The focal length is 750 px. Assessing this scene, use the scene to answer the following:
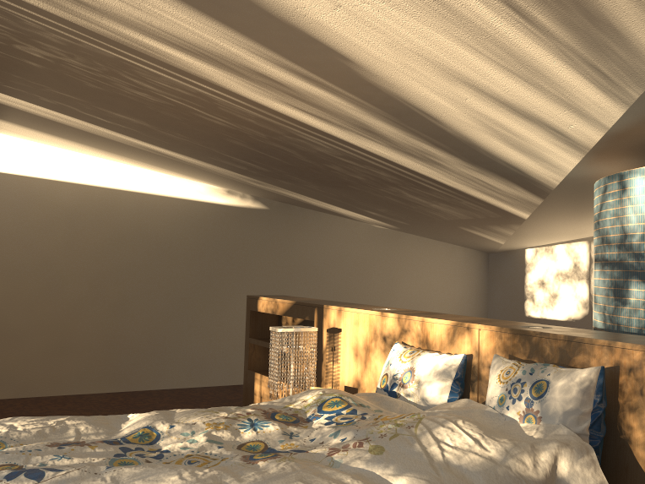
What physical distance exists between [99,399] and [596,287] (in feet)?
14.9

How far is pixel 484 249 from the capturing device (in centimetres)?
882

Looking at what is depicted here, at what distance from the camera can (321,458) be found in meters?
2.43

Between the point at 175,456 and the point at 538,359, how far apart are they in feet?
4.59

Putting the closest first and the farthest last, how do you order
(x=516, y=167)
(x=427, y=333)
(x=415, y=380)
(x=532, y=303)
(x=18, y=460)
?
(x=18, y=460), (x=415, y=380), (x=427, y=333), (x=516, y=167), (x=532, y=303)

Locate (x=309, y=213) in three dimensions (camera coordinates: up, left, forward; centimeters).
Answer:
(31, 13, 802)

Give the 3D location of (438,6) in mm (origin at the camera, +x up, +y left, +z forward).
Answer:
(831, -409, 2583)

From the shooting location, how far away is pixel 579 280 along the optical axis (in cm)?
770

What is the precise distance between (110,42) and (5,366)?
404cm

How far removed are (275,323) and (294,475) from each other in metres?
3.71

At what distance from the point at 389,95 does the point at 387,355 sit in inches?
52.8

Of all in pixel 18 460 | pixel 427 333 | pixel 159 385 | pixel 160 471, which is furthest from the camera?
pixel 159 385

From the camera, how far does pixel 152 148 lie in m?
6.18

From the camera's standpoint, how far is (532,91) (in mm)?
3240

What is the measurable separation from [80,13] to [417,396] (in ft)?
7.34

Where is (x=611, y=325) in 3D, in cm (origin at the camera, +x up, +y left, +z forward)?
(-43, -148, 371)

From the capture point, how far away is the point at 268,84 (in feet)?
12.7

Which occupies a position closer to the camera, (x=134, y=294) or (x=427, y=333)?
(x=427, y=333)

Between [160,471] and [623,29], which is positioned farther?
[623,29]

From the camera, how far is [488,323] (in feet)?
10.7

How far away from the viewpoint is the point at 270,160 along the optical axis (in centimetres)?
583

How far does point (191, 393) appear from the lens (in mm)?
7139

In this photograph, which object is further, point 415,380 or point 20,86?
point 20,86
